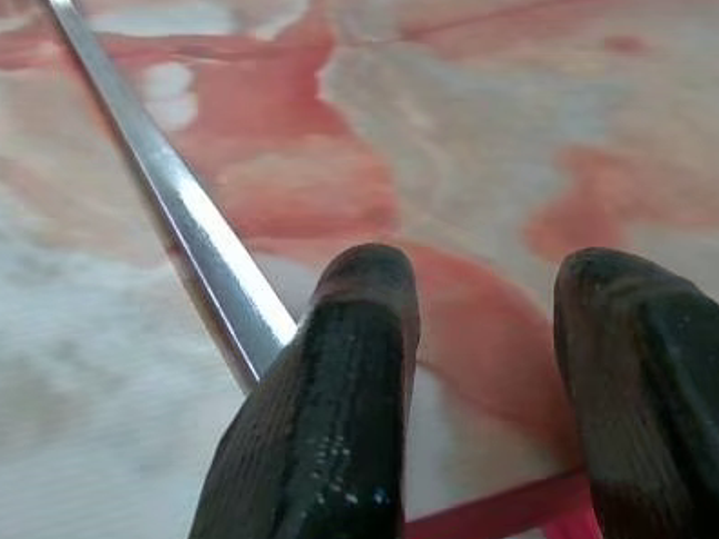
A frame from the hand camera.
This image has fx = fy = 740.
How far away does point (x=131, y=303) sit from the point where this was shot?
11.9 cm

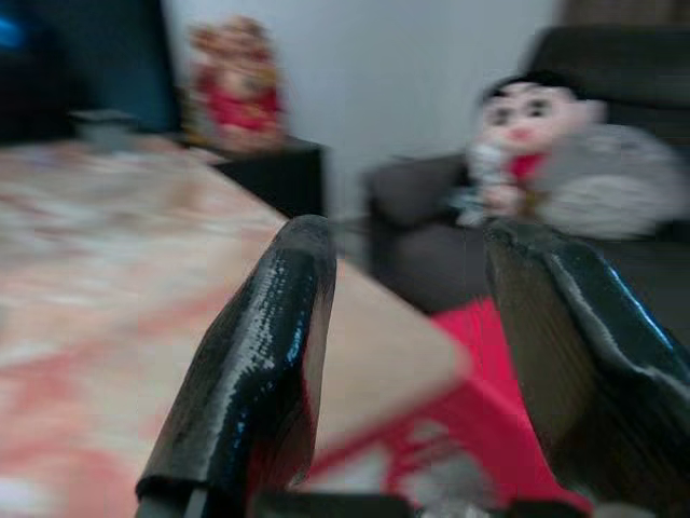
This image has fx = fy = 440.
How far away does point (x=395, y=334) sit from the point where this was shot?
25.2 cm

